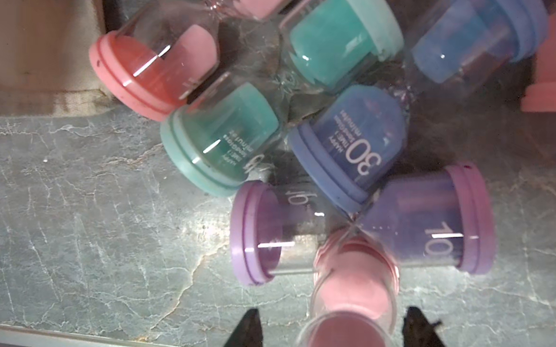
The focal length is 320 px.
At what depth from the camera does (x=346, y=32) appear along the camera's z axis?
116 millimetres

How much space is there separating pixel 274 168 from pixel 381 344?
10.0 cm

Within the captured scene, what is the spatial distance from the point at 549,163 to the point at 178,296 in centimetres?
20.4

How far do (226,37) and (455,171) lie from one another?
12.6 cm

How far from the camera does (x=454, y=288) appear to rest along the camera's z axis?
15.3 cm

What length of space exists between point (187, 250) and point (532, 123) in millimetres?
186

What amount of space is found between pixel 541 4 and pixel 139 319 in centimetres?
23.9

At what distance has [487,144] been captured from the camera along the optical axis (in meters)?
0.138

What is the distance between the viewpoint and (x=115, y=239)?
200mm

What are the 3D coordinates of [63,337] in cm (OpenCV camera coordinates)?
(-12.5, 9.1, 22.2)

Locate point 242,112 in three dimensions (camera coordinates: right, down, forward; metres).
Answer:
(-0.014, -0.024, 0.135)

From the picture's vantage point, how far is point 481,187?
0.357ft

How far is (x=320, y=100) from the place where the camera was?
157 mm

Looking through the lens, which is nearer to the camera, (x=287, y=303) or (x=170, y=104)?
(x=170, y=104)

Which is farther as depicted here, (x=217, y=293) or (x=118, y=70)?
(x=217, y=293)

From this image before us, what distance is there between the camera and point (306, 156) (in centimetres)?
12.1

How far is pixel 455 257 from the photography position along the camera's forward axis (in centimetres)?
11.6

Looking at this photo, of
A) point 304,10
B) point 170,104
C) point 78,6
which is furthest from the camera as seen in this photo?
point 78,6

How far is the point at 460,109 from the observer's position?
0.458 feet

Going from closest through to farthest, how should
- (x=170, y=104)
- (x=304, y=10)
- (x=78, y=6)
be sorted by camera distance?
1. (x=304, y=10)
2. (x=170, y=104)
3. (x=78, y=6)

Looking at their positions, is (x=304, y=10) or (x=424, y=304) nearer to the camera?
(x=304, y=10)

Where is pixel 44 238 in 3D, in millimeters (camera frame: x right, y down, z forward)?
(-133, 34, 213)

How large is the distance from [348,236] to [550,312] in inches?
4.29
